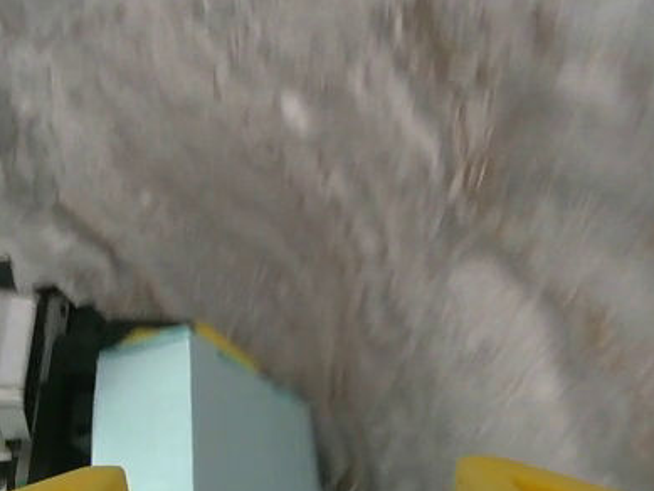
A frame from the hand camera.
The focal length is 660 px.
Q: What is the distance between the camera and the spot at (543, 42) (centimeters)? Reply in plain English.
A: About 32 centimetres.
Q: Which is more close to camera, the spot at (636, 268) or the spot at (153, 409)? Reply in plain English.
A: The spot at (153, 409), it seems.
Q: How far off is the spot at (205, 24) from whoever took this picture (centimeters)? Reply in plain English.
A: Roughly 43 centimetres.
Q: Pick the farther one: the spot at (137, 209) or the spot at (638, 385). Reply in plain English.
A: Farther: the spot at (137, 209)
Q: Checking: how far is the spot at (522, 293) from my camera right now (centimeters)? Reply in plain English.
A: Depth: 29 centimetres.
